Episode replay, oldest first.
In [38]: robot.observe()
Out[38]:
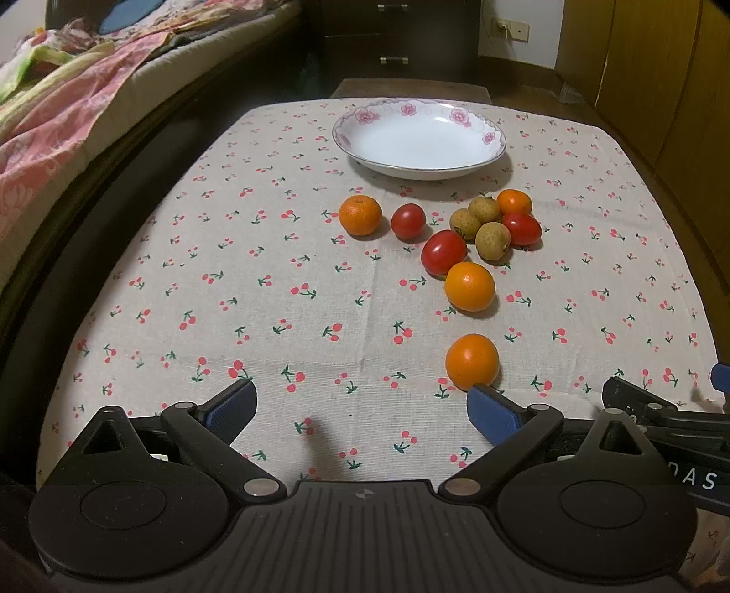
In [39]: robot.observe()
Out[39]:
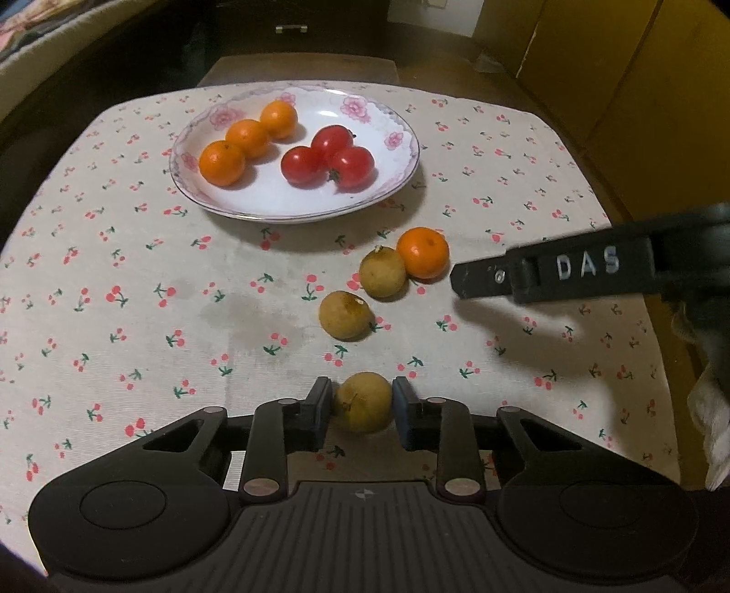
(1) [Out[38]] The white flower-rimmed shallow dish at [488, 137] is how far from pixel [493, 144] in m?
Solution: 0.021 metres
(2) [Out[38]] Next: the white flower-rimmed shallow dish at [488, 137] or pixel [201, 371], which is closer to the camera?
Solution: pixel [201, 371]
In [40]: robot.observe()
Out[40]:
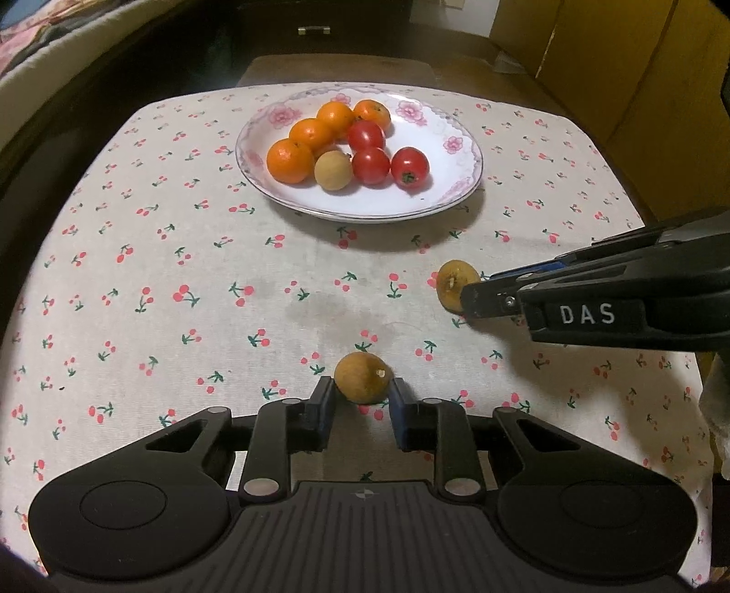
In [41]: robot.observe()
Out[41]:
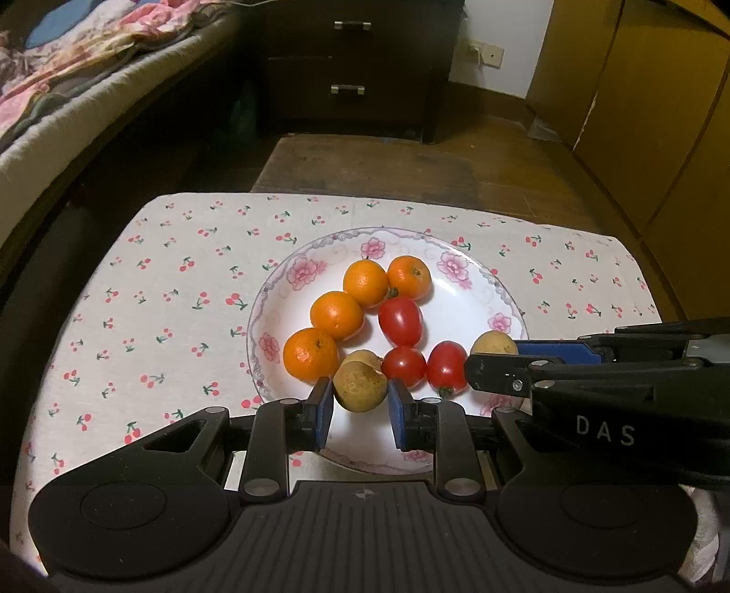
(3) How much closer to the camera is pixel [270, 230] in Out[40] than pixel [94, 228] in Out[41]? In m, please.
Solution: 0.072 metres
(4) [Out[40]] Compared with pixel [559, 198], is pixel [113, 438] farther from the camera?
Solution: no
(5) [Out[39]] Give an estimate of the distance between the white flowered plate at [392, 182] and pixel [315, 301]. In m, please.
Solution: 0.094 metres
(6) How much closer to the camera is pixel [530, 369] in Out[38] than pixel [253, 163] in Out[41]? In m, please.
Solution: 0.597 metres
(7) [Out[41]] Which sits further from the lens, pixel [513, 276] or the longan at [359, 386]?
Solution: pixel [513, 276]
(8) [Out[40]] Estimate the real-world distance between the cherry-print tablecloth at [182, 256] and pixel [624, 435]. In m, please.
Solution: 0.325 metres
